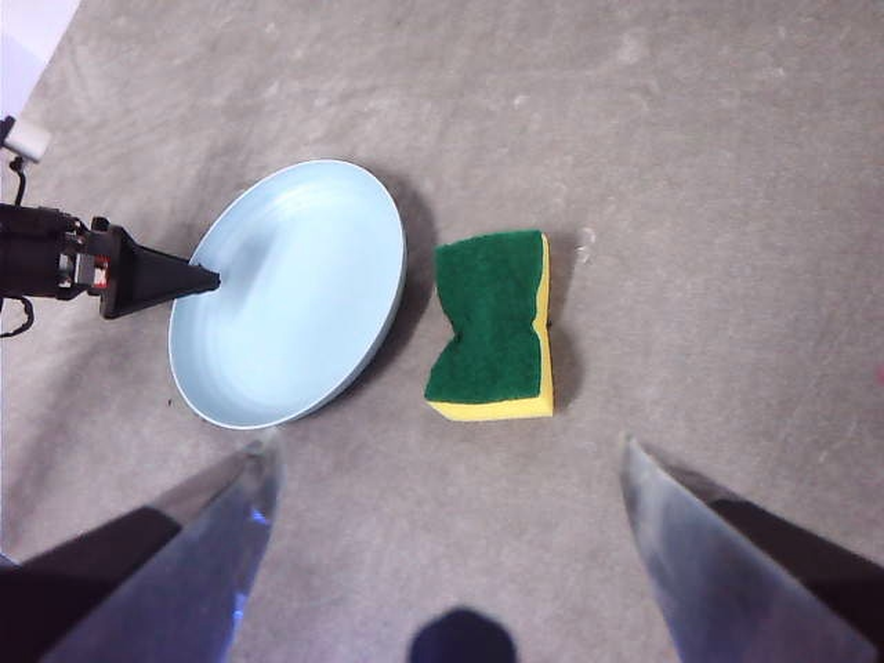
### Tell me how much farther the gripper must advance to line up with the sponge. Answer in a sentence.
Along the gripper's pointing direction, the sponge lies ahead of the fingertips by 17.8 cm.

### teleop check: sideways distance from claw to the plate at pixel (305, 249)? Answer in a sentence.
The arm's lateral step to align the jaws with the plate is 10.8 cm to the left.

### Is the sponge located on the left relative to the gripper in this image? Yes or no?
no

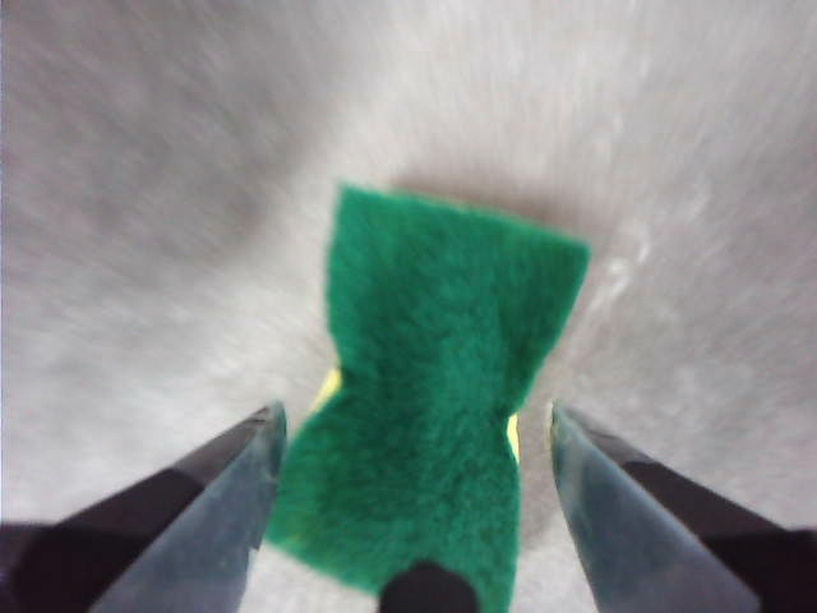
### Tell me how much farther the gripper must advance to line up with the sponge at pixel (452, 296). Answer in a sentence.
Along the gripper's pointing direction, the sponge lies ahead of the fingertips by 1.9 cm.

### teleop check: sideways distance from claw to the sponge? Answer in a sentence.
The arm's lateral step to align the jaws with the sponge is 0.9 cm to the right.

